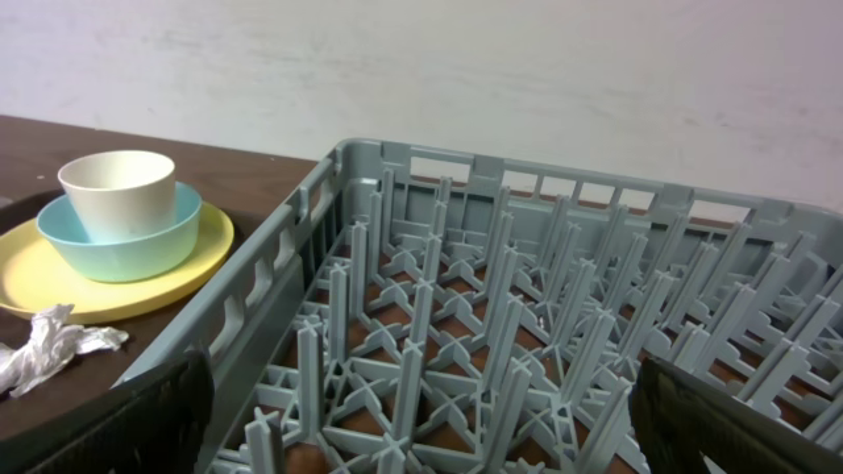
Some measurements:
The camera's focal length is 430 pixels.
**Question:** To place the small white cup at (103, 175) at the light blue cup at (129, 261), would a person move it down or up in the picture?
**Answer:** down

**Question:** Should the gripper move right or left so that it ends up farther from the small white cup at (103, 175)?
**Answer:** right

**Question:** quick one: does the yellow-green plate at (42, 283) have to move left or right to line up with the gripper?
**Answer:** right

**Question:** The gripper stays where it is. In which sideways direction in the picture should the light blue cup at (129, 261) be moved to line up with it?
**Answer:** right

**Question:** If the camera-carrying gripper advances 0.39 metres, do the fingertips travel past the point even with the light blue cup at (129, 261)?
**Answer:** yes

